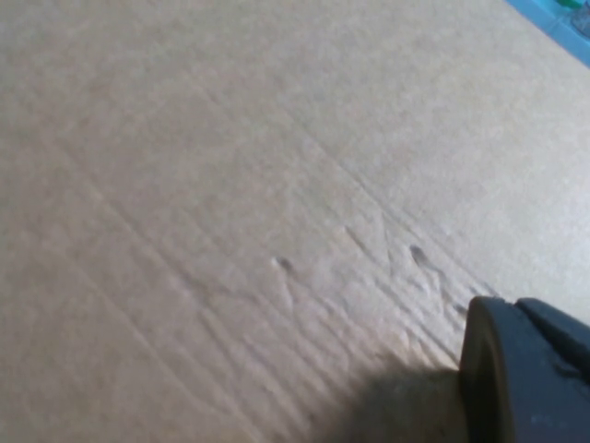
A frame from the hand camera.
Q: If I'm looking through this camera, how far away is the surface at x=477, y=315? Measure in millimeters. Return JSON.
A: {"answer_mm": 110}
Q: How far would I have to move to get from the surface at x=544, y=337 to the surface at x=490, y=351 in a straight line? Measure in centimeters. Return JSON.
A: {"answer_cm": 1.1}
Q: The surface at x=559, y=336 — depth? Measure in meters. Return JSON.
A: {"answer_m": 0.099}
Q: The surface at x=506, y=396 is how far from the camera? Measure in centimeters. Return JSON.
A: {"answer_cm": 8.0}
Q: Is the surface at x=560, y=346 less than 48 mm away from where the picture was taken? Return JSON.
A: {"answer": false}
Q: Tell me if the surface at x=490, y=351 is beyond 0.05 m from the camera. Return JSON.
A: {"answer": true}
